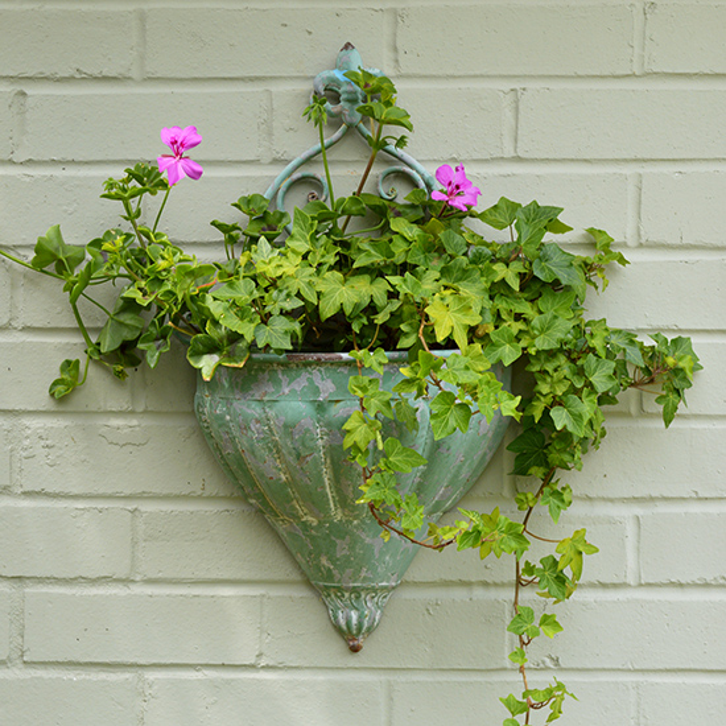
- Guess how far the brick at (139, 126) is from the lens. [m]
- 0.944 metres
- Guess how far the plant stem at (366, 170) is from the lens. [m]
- 0.901 metres
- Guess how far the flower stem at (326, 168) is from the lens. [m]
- 0.881 metres
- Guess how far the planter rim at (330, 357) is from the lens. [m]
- 0.843 metres
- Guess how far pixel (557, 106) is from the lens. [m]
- 0.939 metres
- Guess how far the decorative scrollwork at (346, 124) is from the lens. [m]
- 0.934 metres
